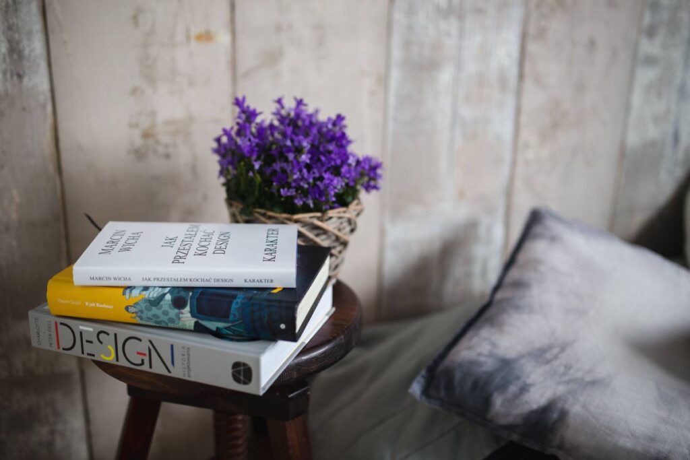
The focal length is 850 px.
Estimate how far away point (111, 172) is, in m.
1.031
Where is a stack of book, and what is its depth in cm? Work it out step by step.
Position in the image: (195, 296)
Opposite edges: (29, 313), (331, 296)
Size in the image = sqrt((331 - 29)^2 + (313 - 296)^2) = 302 px
True size: about 27.9 cm
Distance from the camera = focal length * true size / size in the image = 850 * 27.9 / 302 = 78.5 cm
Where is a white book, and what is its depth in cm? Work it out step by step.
Position in the image: (176, 348)
Opposite edges: (31, 338), (294, 356)
Size in the image = sqrt((294 - 31)^2 + (356 - 338)^2) = 264 px
True size: about 24.1 cm
Distance from the camera = focal length * true size / size in the image = 850 * 24.1 / 264 = 77.6 cm
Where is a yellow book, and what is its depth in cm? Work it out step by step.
Position in the image: (91, 300)
Opposite edges: (48, 291), (172, 326)
Size in the image = sqrt((172 - 48)^2 + (326 - 291)^2) = 129 px
True size: about 11.9 cm
Distance from the camera = focal length * true size / size in the image = 850 * 11.9 / 129 = 78.4 cm
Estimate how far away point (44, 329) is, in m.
0.800
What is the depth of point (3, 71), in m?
0.945
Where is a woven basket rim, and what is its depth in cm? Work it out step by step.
Position in the image: (305, 215)
Opposite edges: (226, 203), (360, 211)
Size in the image = sqrt((360 - 226)^2 + (211 - 203)^2) = 134 px
True size: about 14.2 cm
Distance from the camera = focal length * true size / size in the image = 850 * 14.2 / 134 = 90.1 cm
